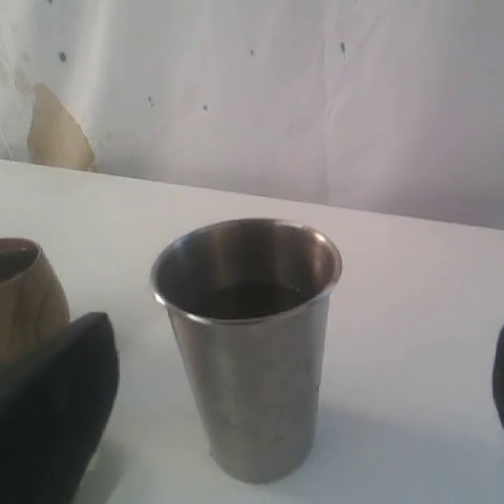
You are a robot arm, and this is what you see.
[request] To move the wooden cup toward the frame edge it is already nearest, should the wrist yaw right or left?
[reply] Right
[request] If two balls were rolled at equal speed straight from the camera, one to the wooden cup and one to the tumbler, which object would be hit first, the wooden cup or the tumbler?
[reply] The tumbler
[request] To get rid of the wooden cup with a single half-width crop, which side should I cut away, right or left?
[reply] Left
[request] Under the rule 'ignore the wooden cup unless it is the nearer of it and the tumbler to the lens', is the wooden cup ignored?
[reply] Yes
